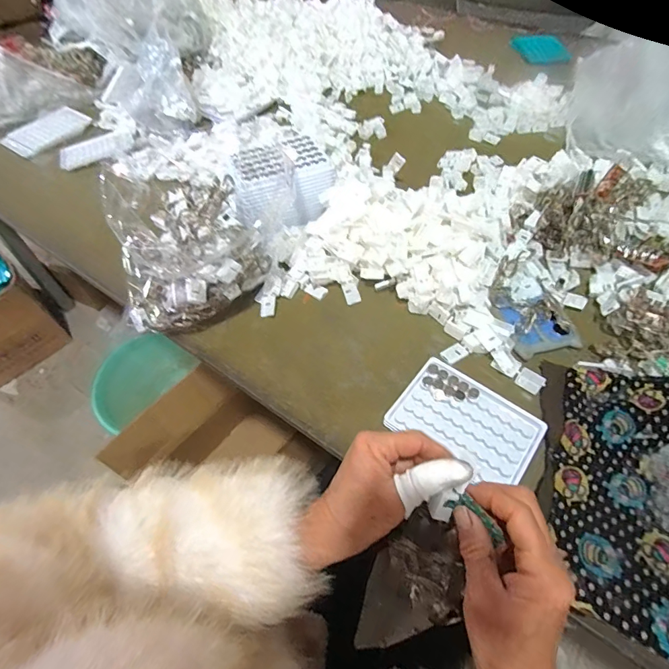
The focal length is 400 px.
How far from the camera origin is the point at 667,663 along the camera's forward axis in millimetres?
293

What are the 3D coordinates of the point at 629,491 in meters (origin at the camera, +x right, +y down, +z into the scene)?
(0.266, 0.142, 0.362)

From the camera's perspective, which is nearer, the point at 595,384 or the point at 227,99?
the point at 595,384

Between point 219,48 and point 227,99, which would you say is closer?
point 227,99

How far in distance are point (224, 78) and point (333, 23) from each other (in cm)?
31.5

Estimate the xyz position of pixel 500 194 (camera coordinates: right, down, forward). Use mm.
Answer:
(244, -205, 591)

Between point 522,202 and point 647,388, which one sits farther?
point 522,202

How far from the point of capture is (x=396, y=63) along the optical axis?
87.3 cm

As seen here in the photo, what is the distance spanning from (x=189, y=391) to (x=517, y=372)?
28.56 inches

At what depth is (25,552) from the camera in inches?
9.26

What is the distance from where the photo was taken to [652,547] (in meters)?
0.335

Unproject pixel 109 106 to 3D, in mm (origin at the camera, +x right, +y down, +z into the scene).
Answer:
(-445, -450, 794)

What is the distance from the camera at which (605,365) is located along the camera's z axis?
1.421ft

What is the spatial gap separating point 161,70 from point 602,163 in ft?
2.425

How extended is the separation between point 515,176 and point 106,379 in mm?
1163

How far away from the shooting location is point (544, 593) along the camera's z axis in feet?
0.792

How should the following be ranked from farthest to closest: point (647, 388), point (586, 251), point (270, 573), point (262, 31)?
1. point (262, 31)
2. point (586, 251)
3. point (647, 388)
4. point (270, 573)

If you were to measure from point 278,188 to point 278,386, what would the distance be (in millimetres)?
261

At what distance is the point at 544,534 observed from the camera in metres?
0.265

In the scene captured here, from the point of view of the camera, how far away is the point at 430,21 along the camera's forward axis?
1099mm

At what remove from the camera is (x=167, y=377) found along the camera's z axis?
4.268 feet

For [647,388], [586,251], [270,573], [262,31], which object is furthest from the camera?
[262,31]

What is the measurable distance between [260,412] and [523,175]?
0.872m
